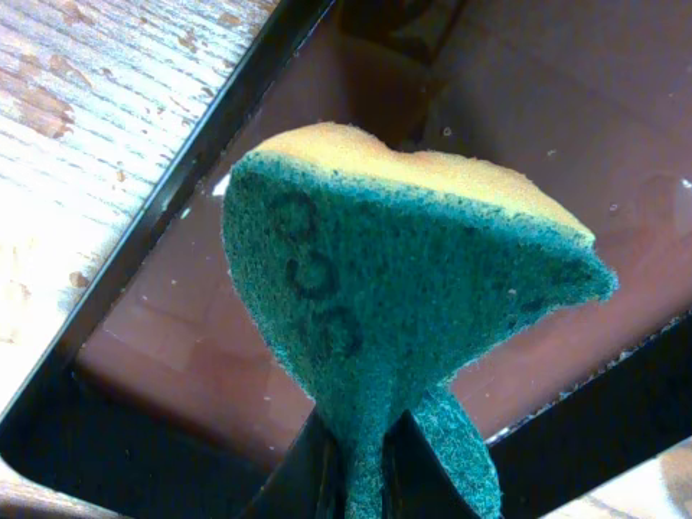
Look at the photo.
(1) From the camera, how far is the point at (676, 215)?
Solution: ~153 mm
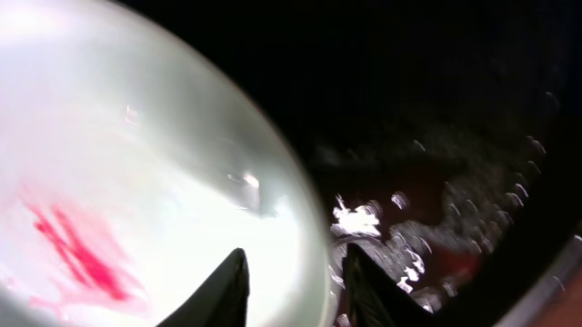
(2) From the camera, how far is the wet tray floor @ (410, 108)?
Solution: ~101 mm
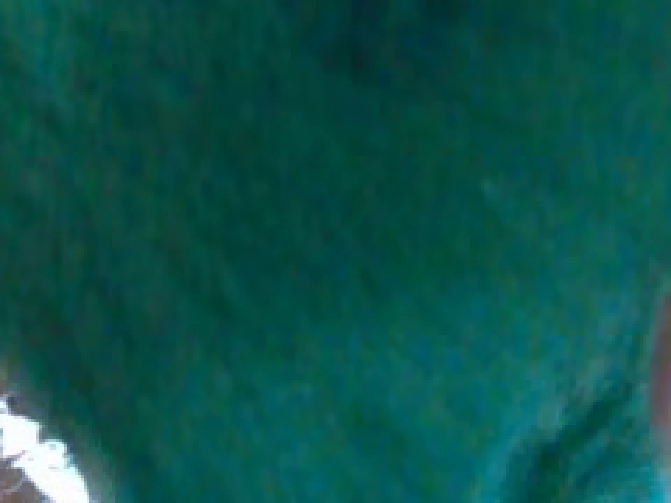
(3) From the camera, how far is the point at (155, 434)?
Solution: ~87 mm
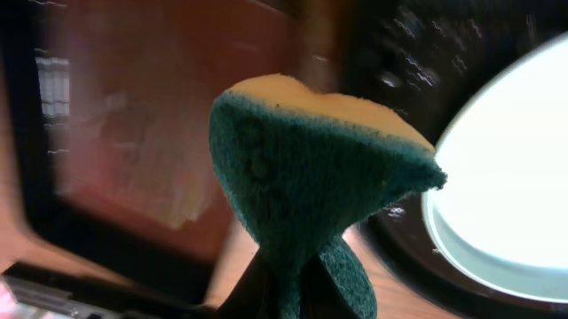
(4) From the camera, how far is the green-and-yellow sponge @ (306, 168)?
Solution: ~75 mm
